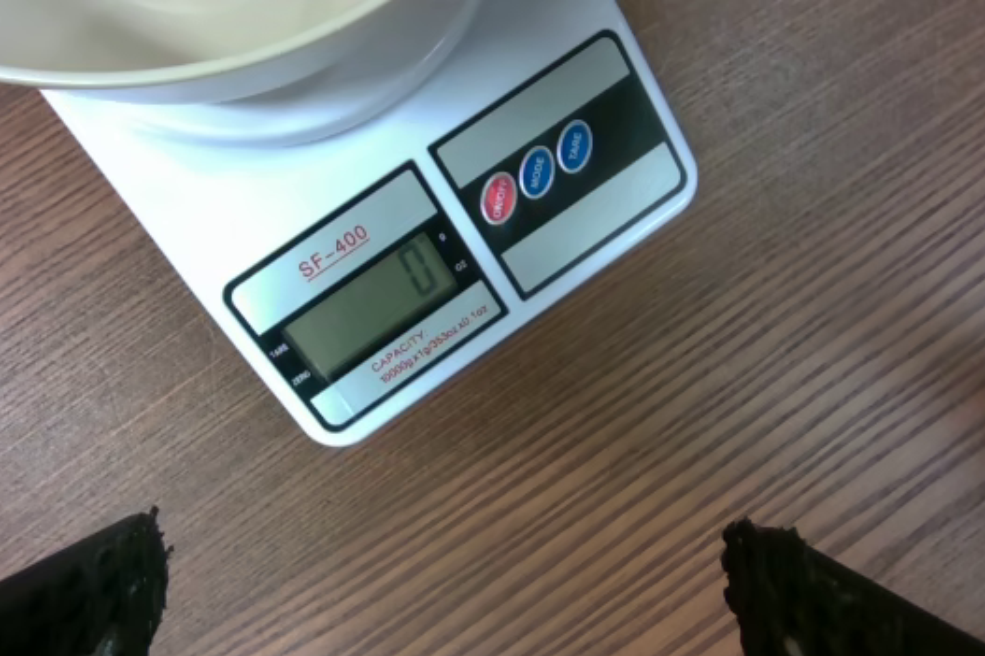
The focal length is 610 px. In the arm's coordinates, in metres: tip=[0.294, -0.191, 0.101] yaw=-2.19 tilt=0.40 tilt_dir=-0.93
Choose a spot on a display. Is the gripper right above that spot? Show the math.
Display: at (408, 281)
Going straight down, the gripper lands at: (417, 410)
Offset right in the image: about -0.004 m
Offset up in the image: about 0.043 m
Image right, in the arm's axes = (cos(yaw), sin(yaw)) = (cos(-2.19), sin(-2.19)) = (-0.580, -0.814)
Image up, in the arm's axes = (-sin(yaw), cos(yaw)) = (0.814, -0.580)
Move = offset right * image right + offset up * image up = -0.004 * (-0.580, -0.814) + 0.043 * (0.814, -0.580) = (0.037, -0.022) m
Target = tip + move = (0.294, -0.191) + (0.037, -0.022) = (0.331, -0.213) m
Distance to move = sqrt(0.037^2 + (-0.022)^2) = 0.043 m
Lined up (within 0.02 m)? 0.043 >= 0.02, so no
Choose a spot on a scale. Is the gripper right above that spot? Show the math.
Scale: at (378, 206)
Going straight down, the gripper lands at: (417, 410)
Offset right in the image: about -0.013 m
Offset up in the image: about 0.065 m
Image right, in the arm's axes = (cos(yaw), sin(yaw)) = (cos(-2.19), sin(-2.19)) = (-0.580, -0.814)
Image up, in the arm's axes = (-sin(yaw), cos(yaw)) = (0.814, -0.580)
Move = offset right * image right + offset up * image up = -0.013 * (-0.580, -0.814) + 0.065 * (0.814, -0.580) = (0.060, -0.027) m
Target = tip + move = (0.294, -0.191) + (0.060, -0.027) = (0.354, -0.218) m
Distance to move = sqrt(0.060^2 + (-0.027)^2) = 0.066 m
Lined up (within 0.02 m)? 0.066 >= 0.02, so no
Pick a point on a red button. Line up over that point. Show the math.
Red button: at (499, 197)
Going straight down, the gripper lands at: (417, 410)
Offset right in the image: about 0.024 m
Offset up in the image: about 0.068 m
Image right, in the arm's axes = (cos(yaw), sin(yaw)) = (cos(-2.19), sin(-2.19)) = (-0.580, -0.814)
Image up, in the arm's axes = (-sin(yaw), cos(yaw)) = (0.814, -0.580)
Move = offset right * image right + offset up * image up = 0.024 * (-0.580, -0.814) + 0.068 * (0.814, -0.580) = (0.041, -0.059) m
Target = tip + move = (0.294, -0.191) + (0.041, -0.059) = (0.335, -0.250) m
Distance to move = sqrt(0.041^2 + (-0.059)^2) = 0.072 m
Lined up before moving (within 0.02 m)? 0.072 >= 0.02, so no
